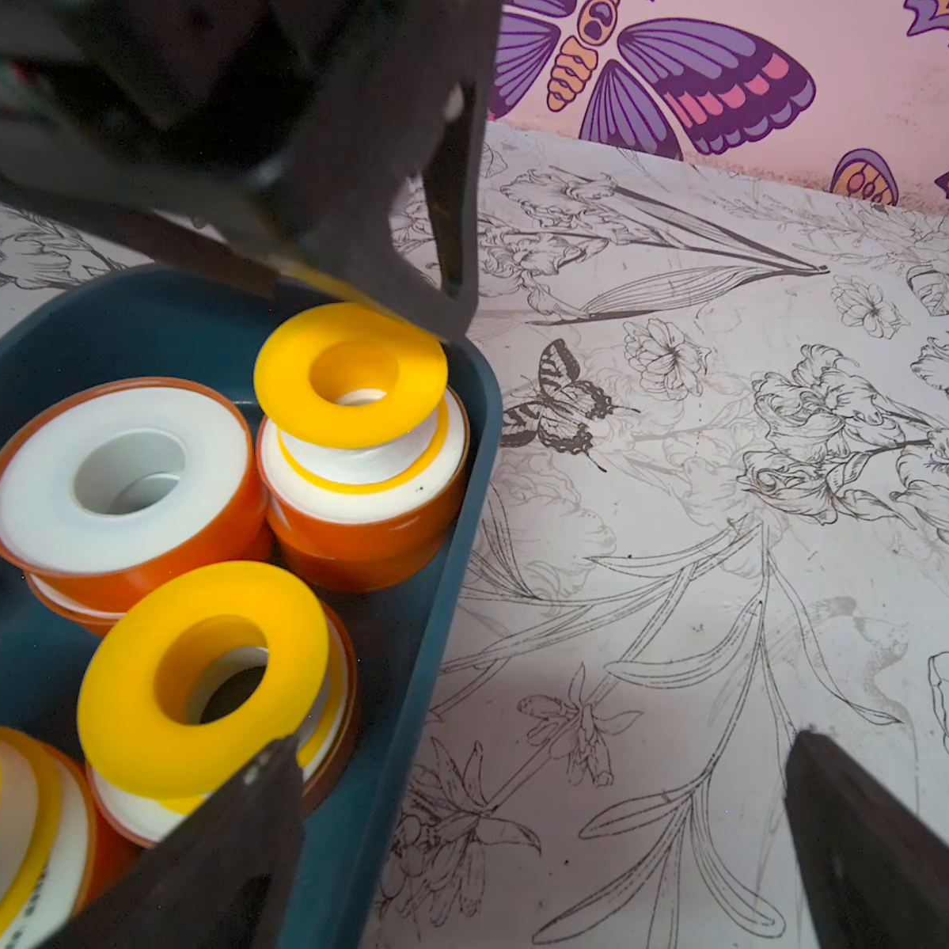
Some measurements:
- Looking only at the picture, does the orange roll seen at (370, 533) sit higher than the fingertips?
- Yes.
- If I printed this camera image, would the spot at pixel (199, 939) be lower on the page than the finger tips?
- Yes.
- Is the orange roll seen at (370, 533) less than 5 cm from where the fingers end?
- No.
